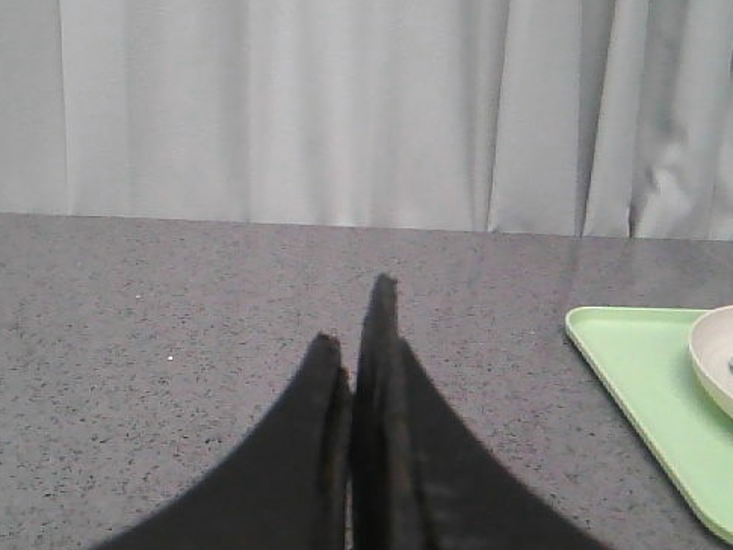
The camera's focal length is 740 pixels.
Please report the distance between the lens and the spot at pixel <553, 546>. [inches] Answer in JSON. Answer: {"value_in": 3}
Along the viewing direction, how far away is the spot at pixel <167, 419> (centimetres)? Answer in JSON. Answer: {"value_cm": 47}
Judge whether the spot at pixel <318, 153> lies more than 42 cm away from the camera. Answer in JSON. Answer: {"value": true}
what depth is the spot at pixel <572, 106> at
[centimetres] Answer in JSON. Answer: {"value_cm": 76}
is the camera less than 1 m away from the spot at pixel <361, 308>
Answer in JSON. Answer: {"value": true}
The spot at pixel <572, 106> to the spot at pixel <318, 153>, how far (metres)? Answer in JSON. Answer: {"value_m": 0.27}
